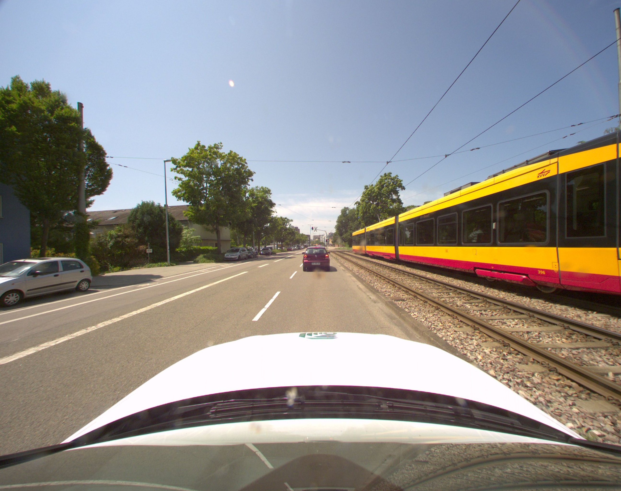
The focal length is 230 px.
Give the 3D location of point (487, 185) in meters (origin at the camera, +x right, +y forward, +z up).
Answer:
(5.41, 7.26, 1.80)

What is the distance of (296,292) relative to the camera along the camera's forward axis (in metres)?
7.62

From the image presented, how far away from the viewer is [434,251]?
10694mm

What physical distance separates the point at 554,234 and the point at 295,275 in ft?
31.5

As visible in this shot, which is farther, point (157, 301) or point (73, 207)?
point (73, 207)

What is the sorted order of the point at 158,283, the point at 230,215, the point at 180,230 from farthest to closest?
the point at 230,215 → the point at 180,230 → the point at 158,283

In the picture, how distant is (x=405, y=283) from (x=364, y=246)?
18.6 meters

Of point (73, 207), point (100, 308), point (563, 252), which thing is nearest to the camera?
point (563, 252)

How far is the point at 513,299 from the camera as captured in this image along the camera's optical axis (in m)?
5.96

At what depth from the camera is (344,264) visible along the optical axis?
56.1 ft

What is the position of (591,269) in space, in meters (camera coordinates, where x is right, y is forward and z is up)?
(5.41, 4.55, -0.48)

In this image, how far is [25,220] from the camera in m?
14.4

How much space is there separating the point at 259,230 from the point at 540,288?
48.0m

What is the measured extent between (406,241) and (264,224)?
33.4m

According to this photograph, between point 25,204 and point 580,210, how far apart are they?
998 inches

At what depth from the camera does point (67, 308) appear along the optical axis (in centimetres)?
684

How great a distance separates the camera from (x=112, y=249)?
76.2 feet

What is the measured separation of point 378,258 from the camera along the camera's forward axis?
23262 millimetres

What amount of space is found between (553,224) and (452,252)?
375cm

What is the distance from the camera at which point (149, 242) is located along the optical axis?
23102 mm

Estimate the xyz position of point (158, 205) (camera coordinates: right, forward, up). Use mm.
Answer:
(-17062, 25364, 4132)

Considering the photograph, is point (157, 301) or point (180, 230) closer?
point (157, 301)

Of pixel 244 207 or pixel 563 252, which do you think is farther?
pixel 244 207
